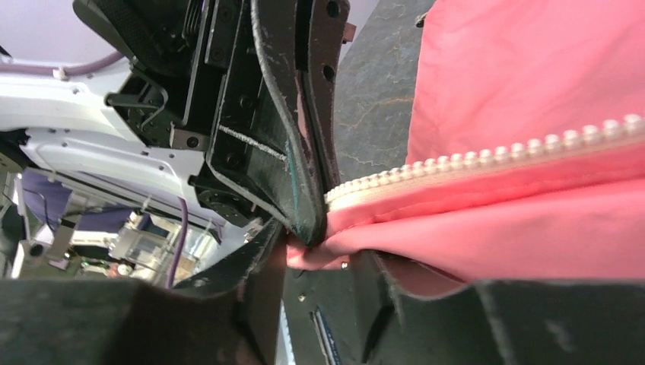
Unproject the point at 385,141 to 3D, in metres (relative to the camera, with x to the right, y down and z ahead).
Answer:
(0.074, -0.049, 0.380)

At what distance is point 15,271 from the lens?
1.883 feet

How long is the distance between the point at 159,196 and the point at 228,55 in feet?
2.073

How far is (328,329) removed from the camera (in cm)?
31.6

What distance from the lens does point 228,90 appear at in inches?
6.17

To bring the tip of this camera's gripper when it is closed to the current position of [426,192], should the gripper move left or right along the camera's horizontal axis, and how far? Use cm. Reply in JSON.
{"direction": "right", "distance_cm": 3.4}

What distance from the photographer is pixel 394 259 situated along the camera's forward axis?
0.303ft

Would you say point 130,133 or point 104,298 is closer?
point 104,298

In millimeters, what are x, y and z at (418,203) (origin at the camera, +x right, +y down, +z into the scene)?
(31, 6, 104)

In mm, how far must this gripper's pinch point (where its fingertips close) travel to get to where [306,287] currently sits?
250

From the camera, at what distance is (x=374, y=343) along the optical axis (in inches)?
2.83

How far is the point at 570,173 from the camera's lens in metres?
0.087

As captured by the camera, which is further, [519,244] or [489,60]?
[489,60]

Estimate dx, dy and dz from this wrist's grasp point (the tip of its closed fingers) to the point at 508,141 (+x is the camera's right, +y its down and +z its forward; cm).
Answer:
(13.2, -4.6, 7.9)

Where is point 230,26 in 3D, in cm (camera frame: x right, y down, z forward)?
(-4.2, -7.3, 15.2)

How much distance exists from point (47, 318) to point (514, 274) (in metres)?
0.102

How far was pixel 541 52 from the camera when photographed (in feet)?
0.781

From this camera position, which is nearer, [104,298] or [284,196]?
[104,298]

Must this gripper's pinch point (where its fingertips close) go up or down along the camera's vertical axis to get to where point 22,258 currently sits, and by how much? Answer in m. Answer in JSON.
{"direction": "down", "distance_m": 0.112}

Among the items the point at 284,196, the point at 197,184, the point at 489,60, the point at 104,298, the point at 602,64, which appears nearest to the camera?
the point at 104,298

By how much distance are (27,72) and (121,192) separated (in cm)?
42.8

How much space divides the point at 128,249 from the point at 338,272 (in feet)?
2.140

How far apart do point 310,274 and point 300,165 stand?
0.279 metres

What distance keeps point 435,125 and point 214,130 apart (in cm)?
19.4

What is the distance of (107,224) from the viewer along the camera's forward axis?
106.5 cm

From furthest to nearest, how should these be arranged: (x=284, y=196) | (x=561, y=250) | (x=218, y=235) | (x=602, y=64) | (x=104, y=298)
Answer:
(x=218, y=235)
(x=602, y=64)
(x=284, y=196)
(x=561, y=250)
(x=104, y=298)

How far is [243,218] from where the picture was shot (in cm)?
40.3
